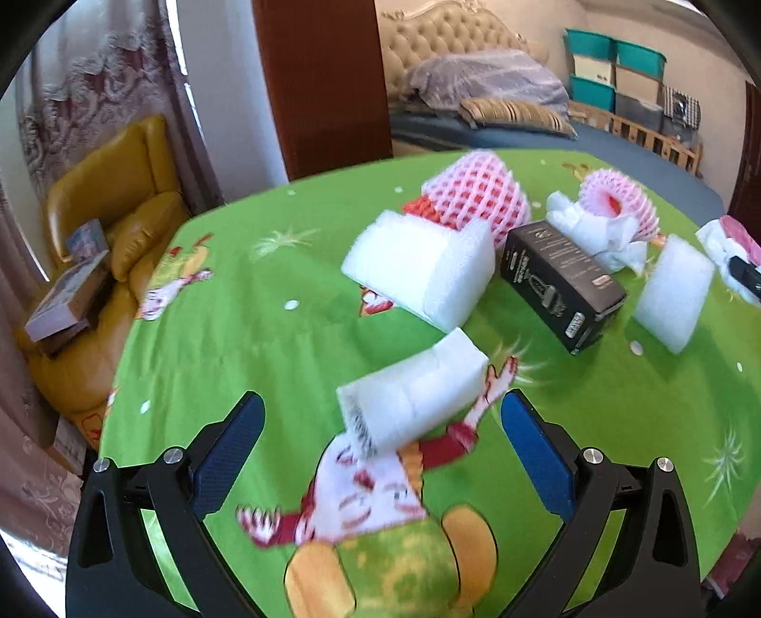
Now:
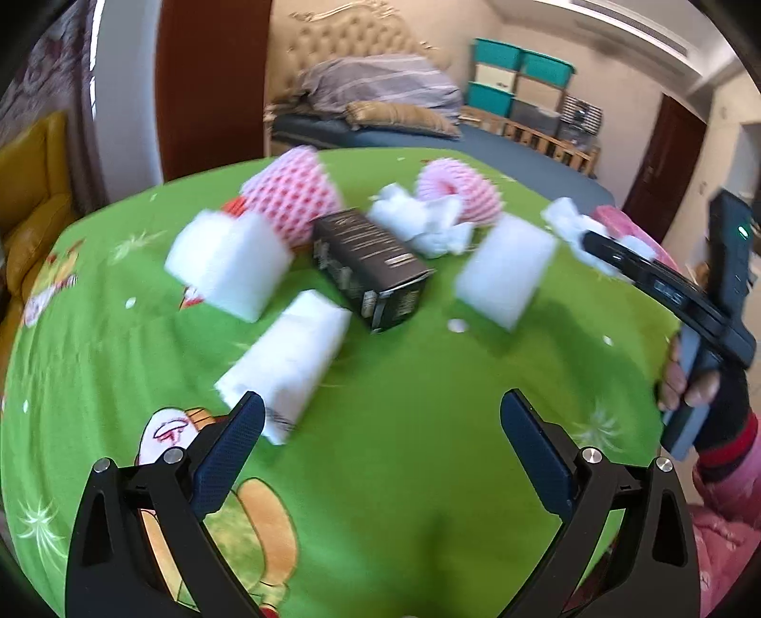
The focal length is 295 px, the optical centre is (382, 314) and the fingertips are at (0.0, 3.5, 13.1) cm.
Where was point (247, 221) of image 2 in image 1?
[474, 230]
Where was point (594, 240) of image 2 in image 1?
[738, 266]
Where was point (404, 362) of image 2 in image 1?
[600, 385]
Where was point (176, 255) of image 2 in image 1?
[359, 258]
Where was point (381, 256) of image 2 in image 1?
[588, 276]
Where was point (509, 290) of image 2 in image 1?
[681, 315]
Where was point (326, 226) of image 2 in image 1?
[527, 239]
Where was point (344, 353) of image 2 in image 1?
[547, 375]
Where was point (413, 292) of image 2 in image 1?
[612, 314]
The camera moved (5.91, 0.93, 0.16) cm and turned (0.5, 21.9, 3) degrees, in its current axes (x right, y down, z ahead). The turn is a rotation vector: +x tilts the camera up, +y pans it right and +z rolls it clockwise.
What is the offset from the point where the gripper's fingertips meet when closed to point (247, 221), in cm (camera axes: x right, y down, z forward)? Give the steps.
In image 1: (474, 230)
Lens distortion: too large to triangulate
Estimated depth ≈ 13.5 cm
Right of the camera ≈ -7.0 cm
Down from the camera ≈ -4.8 cm
Offset = (right, down, depth) − fingertips = (-7.0, -4.8, 13.5) − (0.0, 3.5, 13.1) = (-7.0, -8.3, 0.4) cm
Between the fingers? no
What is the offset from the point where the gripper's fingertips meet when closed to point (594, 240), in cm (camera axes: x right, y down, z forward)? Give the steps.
In image 1: (738, 266)
Lens distortion: too large to triangulate
Estimated depth ≈ 19.2 cm
Right of the camera ≈ 17.6 cm
Down from the camera ≈ -6.1 cm
Offset = (right, down, depth) − fingertips = (17.6, -6.1, 19.2) − (0.0, 3.5, 13.1) = (17.6, -9.6, 6.1) cm
Between the fingers? no
